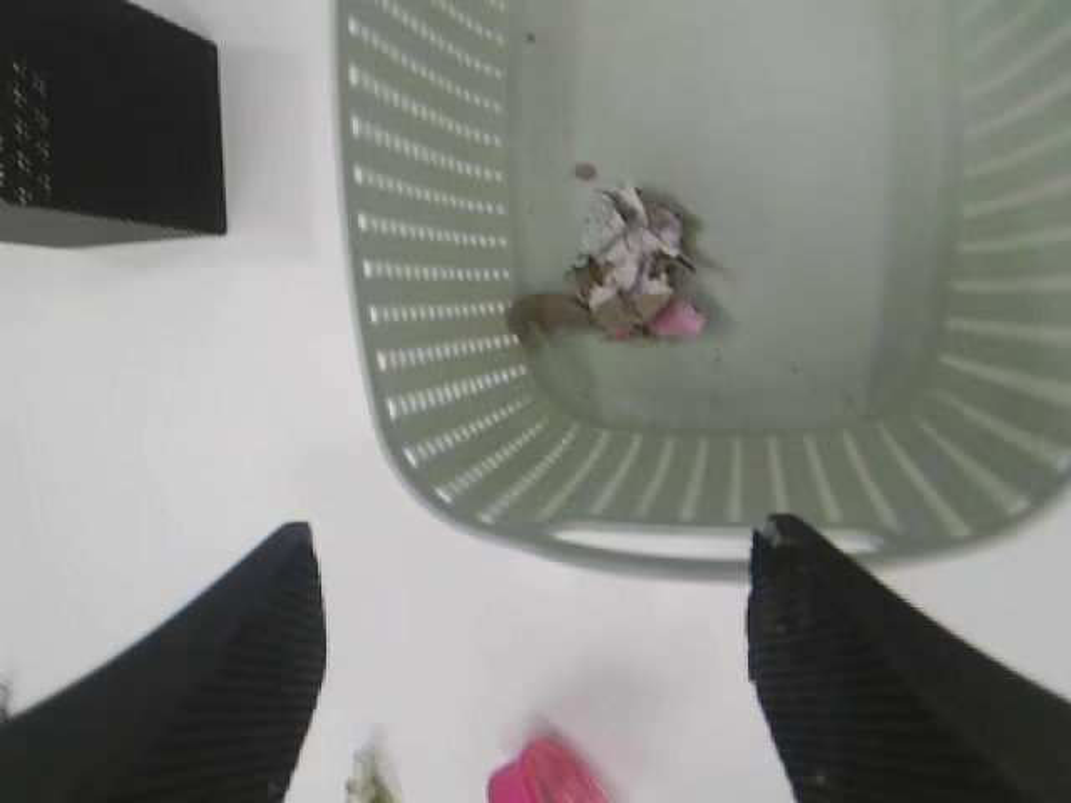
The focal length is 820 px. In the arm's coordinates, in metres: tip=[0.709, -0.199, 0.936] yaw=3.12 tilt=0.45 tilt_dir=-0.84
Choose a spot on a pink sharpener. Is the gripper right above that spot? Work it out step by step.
Pink sharpener: pixel (554, 777)
Going straight down, the gripper lands at: (663, 408)
Error right in the picture ≈ -0.030 m
Error up in the picture ≈ -0.116 m
Picture right, in the arm's axes = (cos(yaw), sin(yaw)) = (cos(3.12), sin(3.12)) = (-1.000, 0.022)
Picture up, in the arm's axes = (-sin(yaw), cos(yaw)) = (-0.022, -1.000)
Move = error right · picture right + error up · picture up = -0.030 · (-1.000, 0.022) + (-0.116) · (-0.022, -1.000) = (0.033, 0.115) m
New position = tip + move = (0.709, -0.199) + (0.033, 0.115) = (0.742, -0.084) m
Length of the move = √(0.033² + 0.115²) = 0.120 m
Lined up (within 0.02 m)? 0.120 ≥ 0.02, so no
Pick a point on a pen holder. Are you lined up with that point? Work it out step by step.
Pen holder: pixel (101, 119)
Going straight down, the gripper lands at: (663, 408)
Error right in the picture ≈ -0.158 m
Error up in the picture ≈ 0.085 m
Picture right, in the arm's axes = (cos(yaw), sin(yaw)) = (cos(3.12), sin(3.12)) = (-1.000, 0.022)
Picture up, in the arm's axes = (-sin(yaw), cos(yaw)) = (-0.022, -1.000)
Move = error right · picture right + error up · picture up = -0.158 · (-1.000, 0.022) + 0.085 · (-0.022, -1.000) = (0.156, -0.088) m
New position = tip + move = (0.709, -0.199) + (0.156, -0.088) = (0.865, -0.287) m
Length of the move = √(0.156² + (-0.088)²) = 0.179 m
Lined up (within 0.02 m)? 0.179 ≥ 0.02, so no
